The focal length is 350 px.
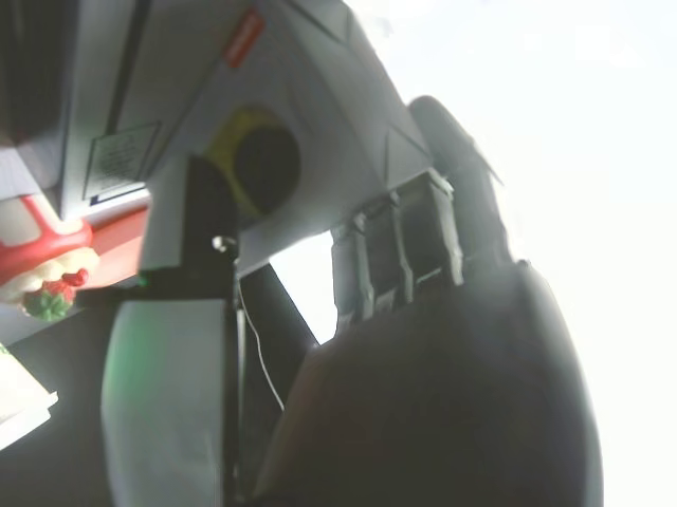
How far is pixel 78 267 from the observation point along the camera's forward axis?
22.3 centimetres
